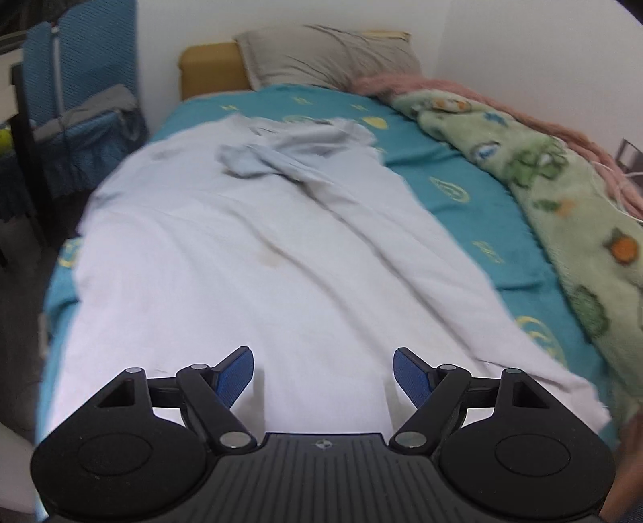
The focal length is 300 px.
Operator: For the log: distance between the point at column 95, row 293 and the point at column 160, row 350?
(A) 152 millimetres
(B) 102 millimetres
(C) 68 millimetres
Robot: B
Operator: quick q: the point at column 304, row 393 farther from cam than the point at column 95, row 293?
(A) No
(B) Yes
Robot: A
Operator: The point at column 160, row 350 closer than 100 millimetres to the lens?
(A) Yes
(B) No
Robot: B
